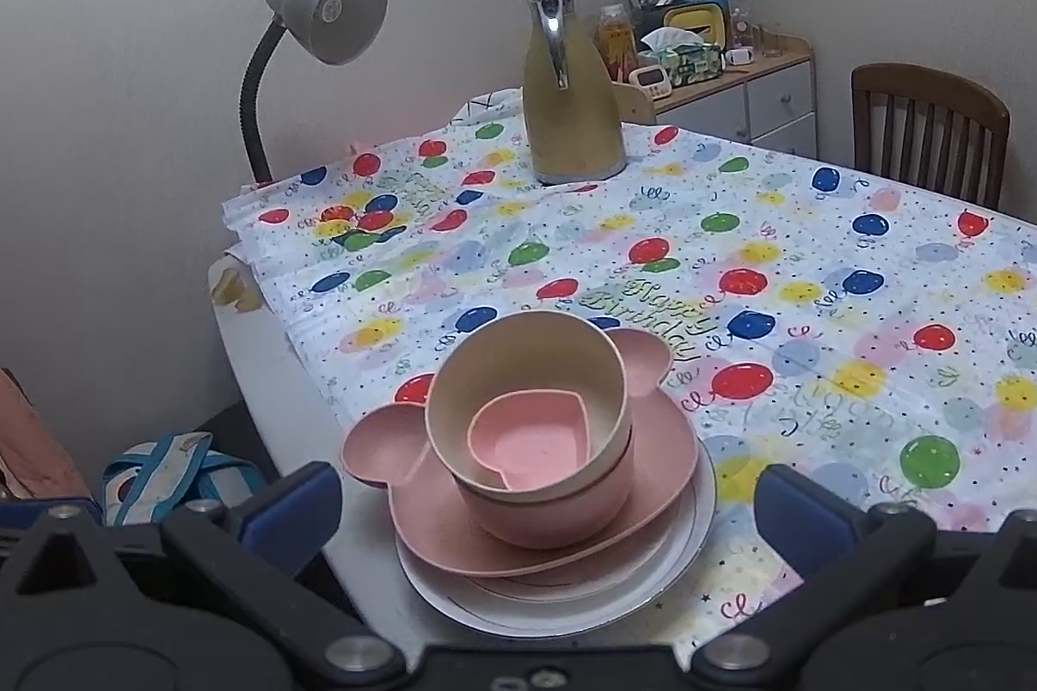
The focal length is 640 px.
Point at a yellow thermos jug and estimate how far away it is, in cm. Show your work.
Position in the image: (568, 121)
Edge pixels: (521, 92), (611, 79)
Size in pixels = √((611 - 521)² + (92 - 79)²) = 91 px
True size ≈ 12.8 cm
Distance = focal length × true size / size in pixels = 640 × 12.8 / 91 = 90.0 cm
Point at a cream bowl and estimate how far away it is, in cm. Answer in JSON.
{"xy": [477, 396], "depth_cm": 37.7}
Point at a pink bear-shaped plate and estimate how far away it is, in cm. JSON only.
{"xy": [384, 448], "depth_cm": 42.8}
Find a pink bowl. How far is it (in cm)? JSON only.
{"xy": [538, 512], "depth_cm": 32.6}
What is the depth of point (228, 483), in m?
0.918
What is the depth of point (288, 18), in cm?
72.7
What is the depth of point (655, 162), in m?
0.934
